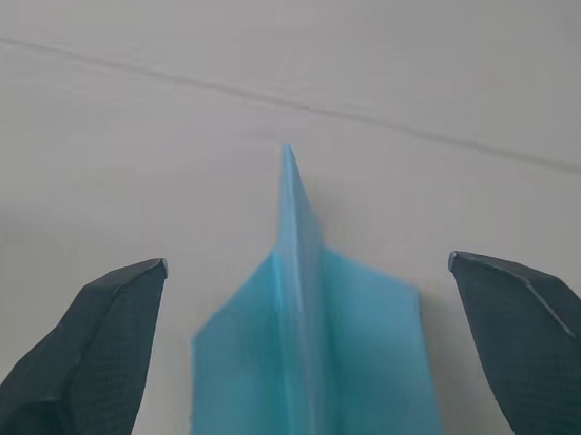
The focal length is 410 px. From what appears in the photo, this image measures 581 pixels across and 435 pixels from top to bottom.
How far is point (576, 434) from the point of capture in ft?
0.205

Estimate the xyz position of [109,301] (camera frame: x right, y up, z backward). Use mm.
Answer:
(-31, -14, -69)

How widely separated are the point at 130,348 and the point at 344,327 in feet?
0.203

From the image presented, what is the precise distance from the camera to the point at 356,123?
18.3cm

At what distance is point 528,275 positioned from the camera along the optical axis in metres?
0.077

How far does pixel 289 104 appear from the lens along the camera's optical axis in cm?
19.1

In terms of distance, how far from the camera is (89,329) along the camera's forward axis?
0.208 ft

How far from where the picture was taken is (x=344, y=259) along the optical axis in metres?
0.136

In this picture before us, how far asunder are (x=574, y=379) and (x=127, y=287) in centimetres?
7.6

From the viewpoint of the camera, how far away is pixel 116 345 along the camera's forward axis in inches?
2.74

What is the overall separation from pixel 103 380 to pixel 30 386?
0.037 ft

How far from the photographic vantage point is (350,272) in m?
0.129

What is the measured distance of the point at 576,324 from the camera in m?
0.066

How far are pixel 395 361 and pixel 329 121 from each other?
109 mm

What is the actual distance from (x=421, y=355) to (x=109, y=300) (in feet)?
0.279

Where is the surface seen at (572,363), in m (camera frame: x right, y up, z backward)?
(0.043, -0.023, -0.064)

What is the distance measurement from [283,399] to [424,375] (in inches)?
1.56

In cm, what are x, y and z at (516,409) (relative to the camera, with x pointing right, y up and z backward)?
(4.3, -3.6, -7.8)
